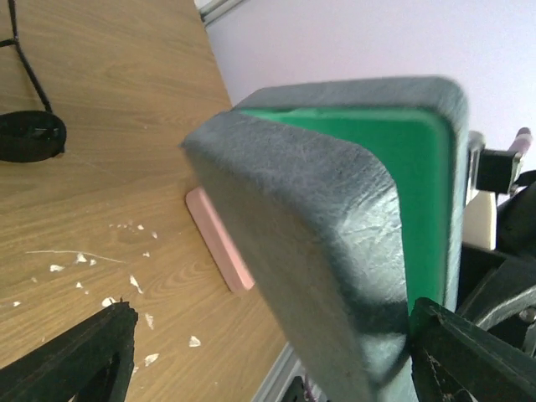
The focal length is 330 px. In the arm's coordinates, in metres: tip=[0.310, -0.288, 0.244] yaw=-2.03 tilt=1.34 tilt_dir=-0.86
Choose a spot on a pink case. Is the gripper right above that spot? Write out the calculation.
Pink case: at (220, 244)
Going straight down, the gripper lands at: (269, 322)
Gap right in the picture ≈ 0.217 m (measured in the arm's xy plane; from this camera angle, the point appears left of the landing spot)
Gap up in the picture ≈ 0.207 m
Picture right, in the arm's axes = (cos(yaw), sin(yaw)) = (cos(-2.03), sin(-2.03)) = (-0.443, -0.896)
Picture up, in the arm's axes = (-sin(yaw), cos(yaw)) = (0.896, -0.443)
Move = gap right × picture right + gap up × picture up = 0.217 × (-0.443, -0.896) + 0.207 × (0.896, -0.443) = (0.089, -0.286) m
New position = tip + move = (0.310, -0.288) + (0.089, -0.286) = (0.399, -0.574) m
Length of the move = √(0.089² + (-0.286)²) = 0.300 m
Lined up (within 0.02 m)? 0.300 ≥ 0.02, so no
